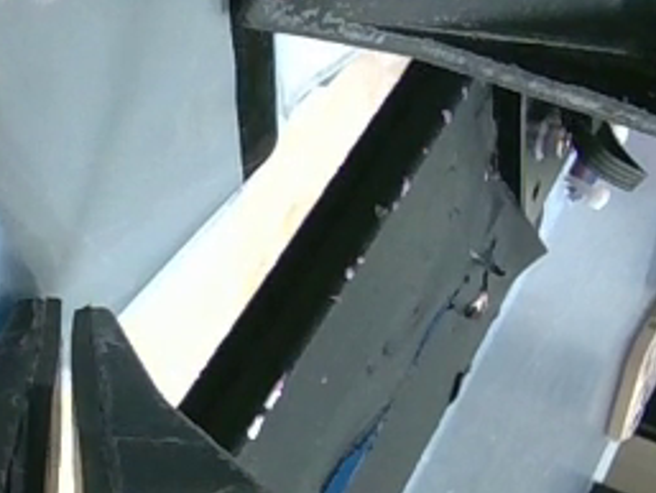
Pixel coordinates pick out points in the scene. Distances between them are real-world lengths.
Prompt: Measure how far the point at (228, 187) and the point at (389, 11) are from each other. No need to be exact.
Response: 0.04 meters

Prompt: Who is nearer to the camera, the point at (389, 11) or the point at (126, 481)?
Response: the point at (126, 481)

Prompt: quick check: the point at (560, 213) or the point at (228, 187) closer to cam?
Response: the point at (228, 187)

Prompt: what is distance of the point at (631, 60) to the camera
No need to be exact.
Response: 0.18 meters

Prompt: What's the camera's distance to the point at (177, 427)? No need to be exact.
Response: 0.10 meters

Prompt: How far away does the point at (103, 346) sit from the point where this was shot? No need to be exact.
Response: 0.12 meters

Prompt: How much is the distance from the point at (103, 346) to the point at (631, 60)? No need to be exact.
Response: 0.10 meters

